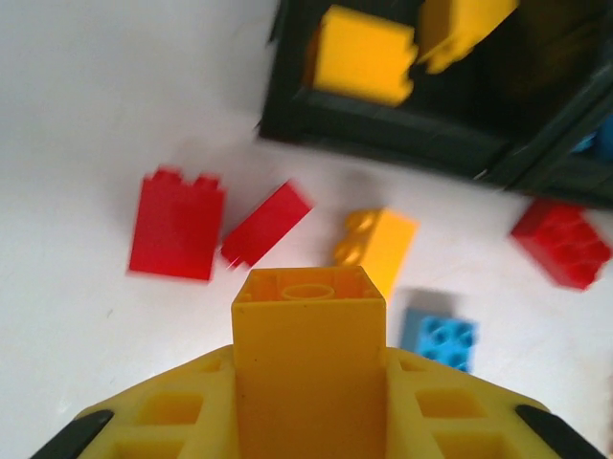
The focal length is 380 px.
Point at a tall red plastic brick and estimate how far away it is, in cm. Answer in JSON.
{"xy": [179, 212], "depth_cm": 14.4}
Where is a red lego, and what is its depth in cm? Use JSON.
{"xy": [554, 233], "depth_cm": 20.1}
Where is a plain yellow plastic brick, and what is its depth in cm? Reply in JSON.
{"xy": [452, 24], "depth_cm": 17.0}
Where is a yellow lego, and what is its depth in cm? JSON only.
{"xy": [375, 244], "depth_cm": 16.4}
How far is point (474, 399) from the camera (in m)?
0.066
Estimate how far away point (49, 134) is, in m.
0.160
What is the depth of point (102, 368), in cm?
16.9
